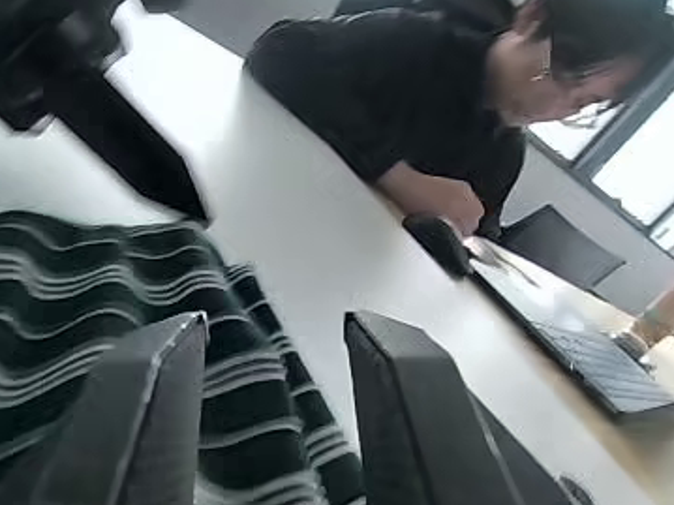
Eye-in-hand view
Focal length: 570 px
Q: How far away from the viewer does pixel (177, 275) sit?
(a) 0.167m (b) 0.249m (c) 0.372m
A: (b)
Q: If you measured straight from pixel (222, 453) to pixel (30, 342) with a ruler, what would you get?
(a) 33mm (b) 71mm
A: (b)
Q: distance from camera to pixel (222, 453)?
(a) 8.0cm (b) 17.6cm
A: (b)
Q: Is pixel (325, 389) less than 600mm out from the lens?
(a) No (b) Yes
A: (b)
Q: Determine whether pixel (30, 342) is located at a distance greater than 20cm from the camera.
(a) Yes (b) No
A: (b)
